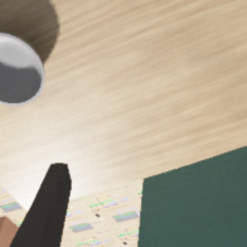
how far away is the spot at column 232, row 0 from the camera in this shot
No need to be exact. Estimated at 333mm.
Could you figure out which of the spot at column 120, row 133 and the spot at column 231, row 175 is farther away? Probably the spot at column 231, row 175.
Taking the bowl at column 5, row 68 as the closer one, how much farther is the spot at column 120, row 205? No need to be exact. 1491mm farther.
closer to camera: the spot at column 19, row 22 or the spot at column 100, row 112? The spot at column 19, row 22, I think.
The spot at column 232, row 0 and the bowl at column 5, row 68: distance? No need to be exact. 233mm
